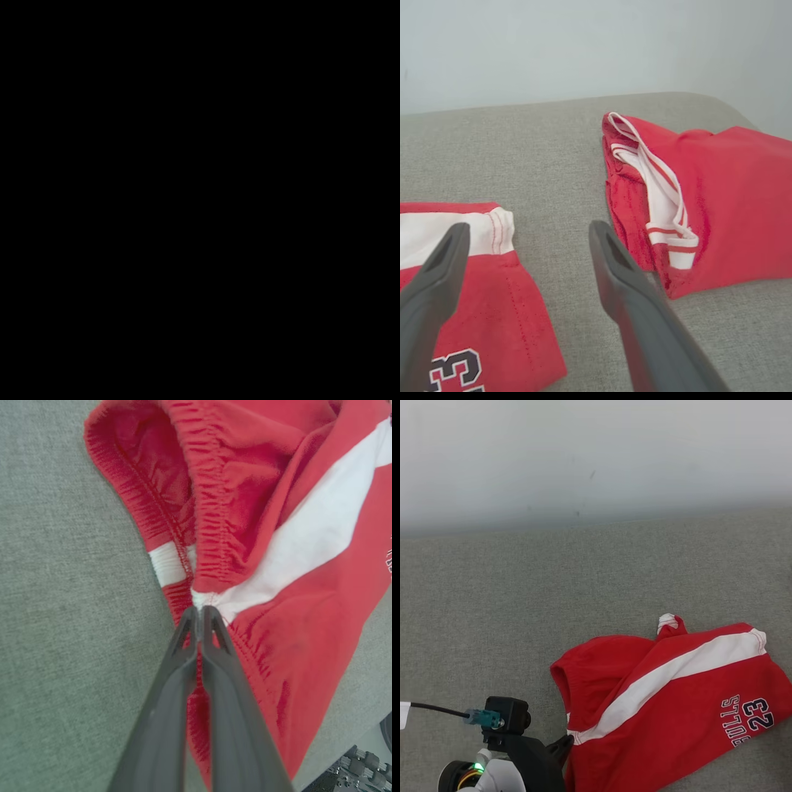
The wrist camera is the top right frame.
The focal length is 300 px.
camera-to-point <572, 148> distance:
31.3 centimeters
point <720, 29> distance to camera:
56.7 centimeters
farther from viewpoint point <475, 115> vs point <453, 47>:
Point <453, 47>
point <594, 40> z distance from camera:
52.5 centimeters
